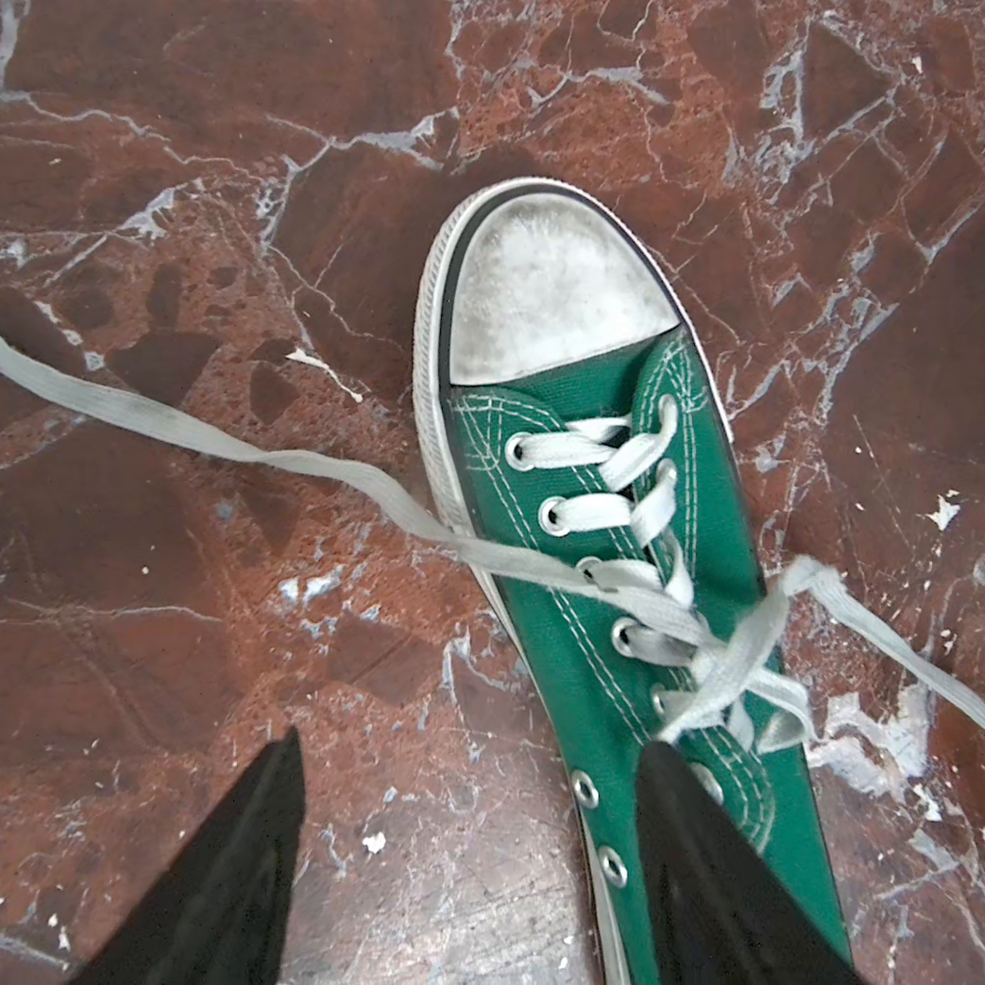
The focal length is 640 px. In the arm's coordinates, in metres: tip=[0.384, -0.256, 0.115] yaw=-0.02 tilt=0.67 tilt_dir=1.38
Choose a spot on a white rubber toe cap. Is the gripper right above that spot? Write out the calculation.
White rubber toe cap: pixel (556, 297)
Spot straight below the gripper: (414, 662)
Error right in the image ≈ 0.034 m
Error up in the image ≈ 0.095 m
Image right, in the arm's axes = (cos(yaw), sin(yaw)) = (cos(-0.02), sin(-0.02)) = (1.000, -0.020)
Image up, in the arm's axes = (-sin(yaw), cos(yaw)) = (0.020, 1.000)
Move = error right · image right + error up · image up = 0.034 · (1.000, -0.020) + 0.095 · (0.020, 1.000) = (0.036, 0.094) m
Goal = tip + move = (0.384, -0.256) + (0.036, 0.094) = (0.420, -0.162) m
Length of the move = √(0.036² + 0.094²) = 0.101 m
Lined up (within 0.02 m)? 0.101 ≥ 0.02, so no
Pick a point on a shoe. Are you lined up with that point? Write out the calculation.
Shoe: pixel (568, 412)
Spot straight below the gripper: (414, 662)
Error right in the image ≈ 0.038 m
Error up in the image ≈ 0.066 m
Image right, in the arm's axes = (cos(yaw), sin(yaw)) = (cos(-0.02), sin(-0.02)) = (1.000, -0.020)
Image up, in the arm's axes = (-sin(yaw), cos(yaw)) = (0.020, 1.000)
Move = error right · image right + error up · image up = 0.038 · (1.000, -0.020) + 0.066 · (0.020, 1.000) = (0.039, 0.065) m
Goal = tip + move = (0.384, -0.256) + (0.039, 0.065) = (0.423, -0.191) m
Length of the move = √(0.039² + 0.065²) = 0.076 m
Lined up (within 0.02 m)? 0.076 ≥ 0.02, so no
